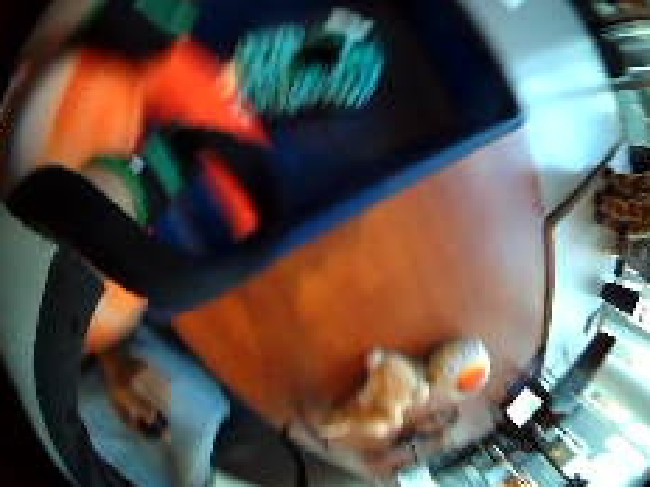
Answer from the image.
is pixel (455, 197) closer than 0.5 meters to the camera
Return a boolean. true
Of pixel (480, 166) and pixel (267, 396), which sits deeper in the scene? pixel (267, 396)
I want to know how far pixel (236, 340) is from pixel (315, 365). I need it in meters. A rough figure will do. 0.11 meters
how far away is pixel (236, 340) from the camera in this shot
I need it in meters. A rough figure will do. 0.26 meters
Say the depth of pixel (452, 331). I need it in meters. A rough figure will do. 0.28 meters
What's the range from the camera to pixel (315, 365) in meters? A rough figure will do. 0.28 meters
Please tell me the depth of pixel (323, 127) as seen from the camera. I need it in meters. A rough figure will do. 0.20 meters
